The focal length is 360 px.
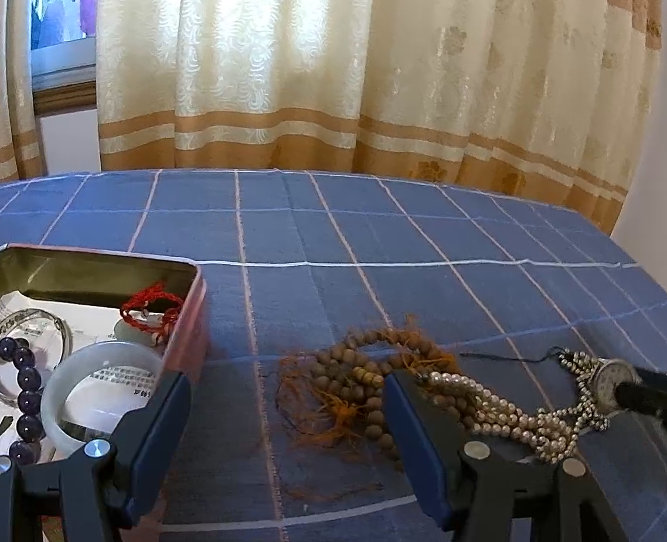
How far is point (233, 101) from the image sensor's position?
0.625m

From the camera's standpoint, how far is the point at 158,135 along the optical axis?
65.3cm

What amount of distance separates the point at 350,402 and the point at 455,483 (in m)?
0.102

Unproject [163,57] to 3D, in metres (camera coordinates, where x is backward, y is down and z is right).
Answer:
(-0.562, -0.432, -0.321)

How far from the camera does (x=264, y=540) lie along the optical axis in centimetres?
10.8

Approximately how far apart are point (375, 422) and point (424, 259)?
18.5 centimetres

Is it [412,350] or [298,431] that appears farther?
[412,350]

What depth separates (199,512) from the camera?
0.112m

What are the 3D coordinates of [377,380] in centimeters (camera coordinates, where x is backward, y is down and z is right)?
(-16.5, 5.2, 2.2)

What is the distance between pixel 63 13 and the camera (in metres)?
0.753

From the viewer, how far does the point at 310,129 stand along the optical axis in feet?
2.486

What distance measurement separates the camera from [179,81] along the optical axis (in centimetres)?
54.3

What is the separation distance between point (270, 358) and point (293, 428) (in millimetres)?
46

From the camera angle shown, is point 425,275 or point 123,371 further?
point 425,275

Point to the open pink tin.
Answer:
[188, 343]

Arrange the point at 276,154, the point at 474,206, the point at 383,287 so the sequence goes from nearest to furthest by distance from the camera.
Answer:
the point at 383,287 → the point at 474,206 → the point at 276,154

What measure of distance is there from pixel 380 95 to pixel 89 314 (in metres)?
0.728

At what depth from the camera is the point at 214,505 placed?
11.6cm
